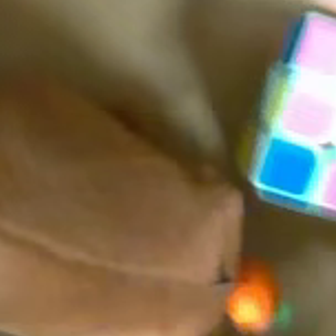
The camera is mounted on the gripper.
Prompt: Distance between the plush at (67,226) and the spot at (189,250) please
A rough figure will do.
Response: 40 millimetres

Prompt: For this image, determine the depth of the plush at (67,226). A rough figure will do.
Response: 209 millimetres

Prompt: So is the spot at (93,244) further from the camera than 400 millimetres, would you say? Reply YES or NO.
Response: NO

